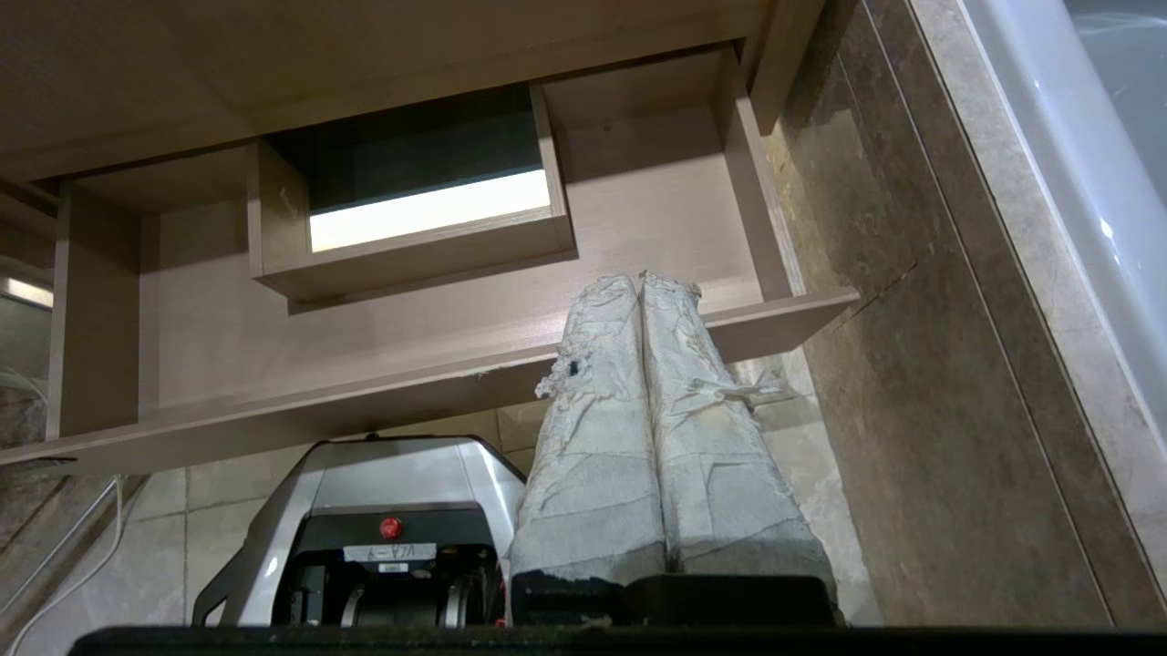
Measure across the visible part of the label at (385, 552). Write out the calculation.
True size ≈ 12.3 cm
Endpoints: (344, 553), (436, 551)
Size in the image = √((436 − 344)² + (553 − 551)²) = 92 px
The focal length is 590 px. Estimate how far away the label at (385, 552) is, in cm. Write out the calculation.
Distance = focal length × true size ÷ size in the image = 590 × 12.3 ÷ 92 = 78.9 cm
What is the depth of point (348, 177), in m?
0.927
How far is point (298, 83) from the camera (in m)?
0.645
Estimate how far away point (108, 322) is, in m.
0.790
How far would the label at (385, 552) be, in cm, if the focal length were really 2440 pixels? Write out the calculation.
Distance = focal length × true size ÷ size in the image = 2440 × 12.3 ÷ 92 = 326.2 cm
